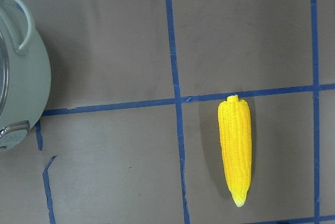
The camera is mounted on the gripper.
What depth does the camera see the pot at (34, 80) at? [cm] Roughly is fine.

I'd say 37 cm.

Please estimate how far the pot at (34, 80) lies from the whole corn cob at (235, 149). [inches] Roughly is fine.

approx 12 in

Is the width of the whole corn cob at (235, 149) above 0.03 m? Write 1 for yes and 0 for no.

1

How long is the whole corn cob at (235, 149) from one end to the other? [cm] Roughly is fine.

Roughly 19 cm.

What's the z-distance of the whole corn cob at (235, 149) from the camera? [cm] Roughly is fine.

It's roughly 43 cm from the lens.

